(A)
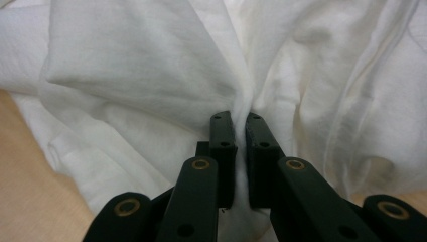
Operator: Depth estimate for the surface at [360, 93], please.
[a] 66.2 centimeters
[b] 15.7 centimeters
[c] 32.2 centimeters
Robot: [b]
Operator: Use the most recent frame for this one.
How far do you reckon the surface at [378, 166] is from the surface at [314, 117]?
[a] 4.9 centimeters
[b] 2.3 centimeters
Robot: [a]
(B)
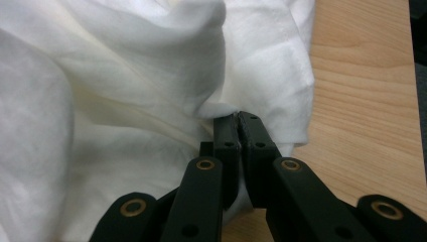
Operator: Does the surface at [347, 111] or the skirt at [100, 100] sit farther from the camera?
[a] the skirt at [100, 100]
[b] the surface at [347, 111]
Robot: [b]
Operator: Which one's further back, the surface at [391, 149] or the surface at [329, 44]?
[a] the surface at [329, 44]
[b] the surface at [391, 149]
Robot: [a]
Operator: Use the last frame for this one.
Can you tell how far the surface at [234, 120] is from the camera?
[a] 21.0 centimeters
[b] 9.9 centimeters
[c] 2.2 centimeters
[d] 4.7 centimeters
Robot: [b]
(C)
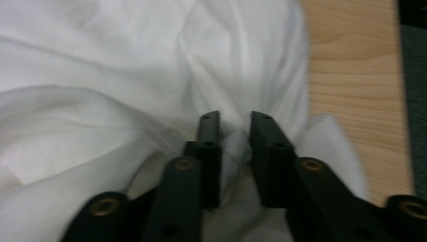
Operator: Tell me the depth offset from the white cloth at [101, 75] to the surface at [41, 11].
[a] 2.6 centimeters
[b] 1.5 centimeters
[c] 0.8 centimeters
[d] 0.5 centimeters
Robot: [a]
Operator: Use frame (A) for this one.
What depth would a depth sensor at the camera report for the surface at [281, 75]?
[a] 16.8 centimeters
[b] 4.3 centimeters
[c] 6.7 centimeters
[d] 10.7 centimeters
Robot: [a]
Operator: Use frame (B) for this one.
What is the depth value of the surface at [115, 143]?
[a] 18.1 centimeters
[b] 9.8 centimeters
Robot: [b]
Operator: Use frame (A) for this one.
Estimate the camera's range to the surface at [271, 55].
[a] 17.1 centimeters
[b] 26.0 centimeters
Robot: [a]
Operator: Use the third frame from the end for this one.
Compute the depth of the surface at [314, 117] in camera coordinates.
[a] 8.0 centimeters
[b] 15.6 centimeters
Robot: [b]
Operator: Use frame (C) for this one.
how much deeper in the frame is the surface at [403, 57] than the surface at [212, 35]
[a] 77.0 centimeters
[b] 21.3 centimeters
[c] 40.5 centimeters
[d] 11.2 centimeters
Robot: [a]
